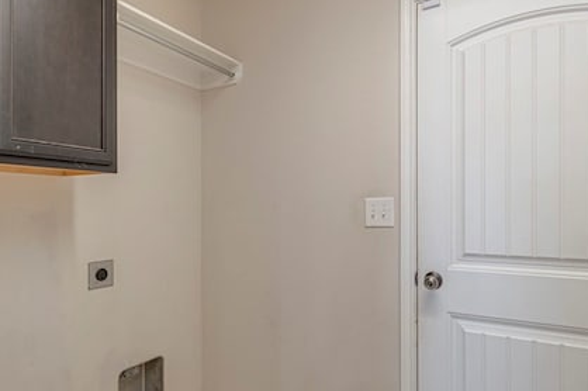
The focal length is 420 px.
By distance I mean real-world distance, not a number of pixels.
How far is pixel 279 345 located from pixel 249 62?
1.45 meters

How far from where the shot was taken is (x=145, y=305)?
6.50 feet

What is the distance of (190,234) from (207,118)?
64cm

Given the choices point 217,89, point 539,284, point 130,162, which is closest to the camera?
point 539,284

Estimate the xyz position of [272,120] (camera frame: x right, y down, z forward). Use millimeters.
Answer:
(-113, -378, 2096)

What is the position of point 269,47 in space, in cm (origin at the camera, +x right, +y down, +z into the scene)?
(-13, -75, 212)

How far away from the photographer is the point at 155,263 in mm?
2037

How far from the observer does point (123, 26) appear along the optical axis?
163 cm

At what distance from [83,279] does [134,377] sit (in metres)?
0.65

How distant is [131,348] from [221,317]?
497mm

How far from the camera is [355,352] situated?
1.87 meters

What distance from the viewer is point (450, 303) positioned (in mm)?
1678

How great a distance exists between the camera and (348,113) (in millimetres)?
1897

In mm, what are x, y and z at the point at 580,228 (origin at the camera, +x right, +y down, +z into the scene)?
(981, 114, 1467)

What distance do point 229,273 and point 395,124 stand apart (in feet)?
3.77

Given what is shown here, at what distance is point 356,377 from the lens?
186cm

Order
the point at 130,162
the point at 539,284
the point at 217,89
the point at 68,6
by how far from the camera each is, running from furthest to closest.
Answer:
1. the point at 217,89
2. the point at 130,162
3. the point at 539,284
4. the point at 68,6

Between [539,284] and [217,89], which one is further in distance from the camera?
[217,89]

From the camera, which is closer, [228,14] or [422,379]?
[422,379]

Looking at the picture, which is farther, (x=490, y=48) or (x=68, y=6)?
(x=490, y=48)

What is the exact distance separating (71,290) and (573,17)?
2.13 m

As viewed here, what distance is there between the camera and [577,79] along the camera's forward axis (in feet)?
4.82

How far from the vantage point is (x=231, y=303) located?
2221 mm
